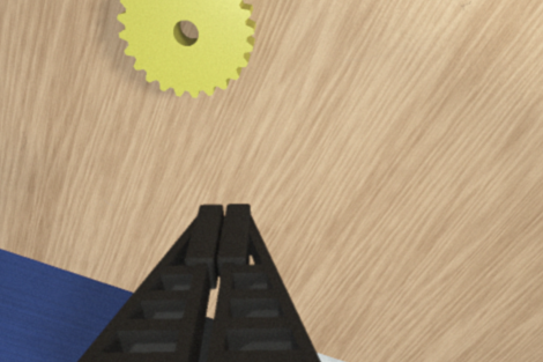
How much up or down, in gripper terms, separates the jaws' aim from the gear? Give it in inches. Up by 1.5 inches.
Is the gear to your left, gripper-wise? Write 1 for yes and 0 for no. 1
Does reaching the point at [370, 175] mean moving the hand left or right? Right.
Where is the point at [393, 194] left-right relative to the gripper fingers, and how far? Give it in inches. Right by 2.9 inches.
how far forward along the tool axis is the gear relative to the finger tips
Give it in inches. 3.2 inches.
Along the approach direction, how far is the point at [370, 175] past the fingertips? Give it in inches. 3.7 inches.
